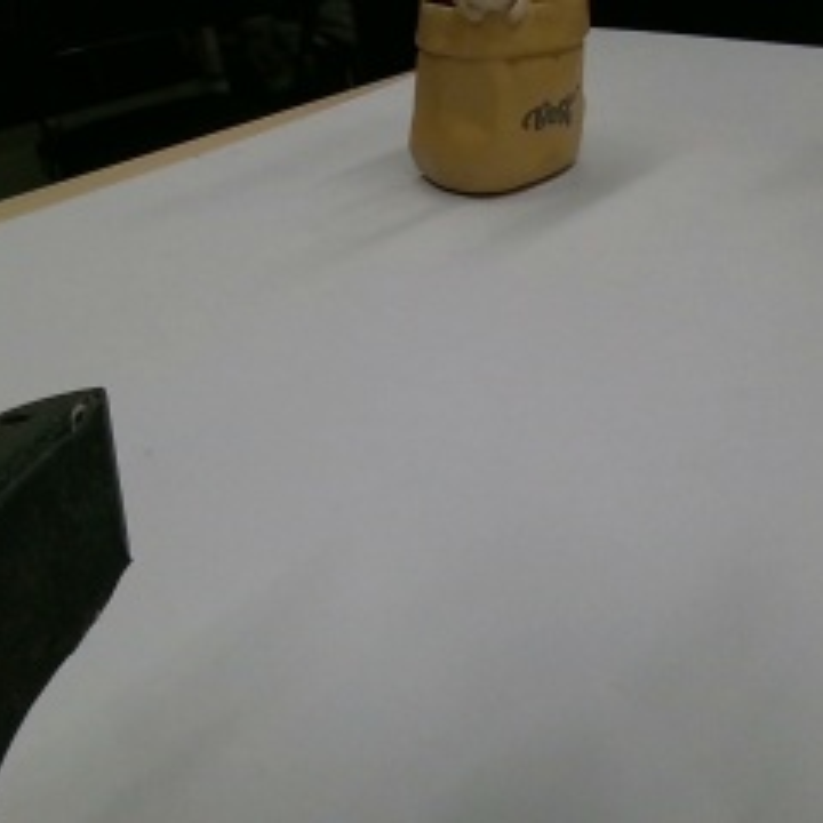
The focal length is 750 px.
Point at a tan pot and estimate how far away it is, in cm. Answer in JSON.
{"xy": [502, 104], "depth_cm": 32.1}
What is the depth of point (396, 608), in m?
0.16
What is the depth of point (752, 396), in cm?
21.7
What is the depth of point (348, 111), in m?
0.49
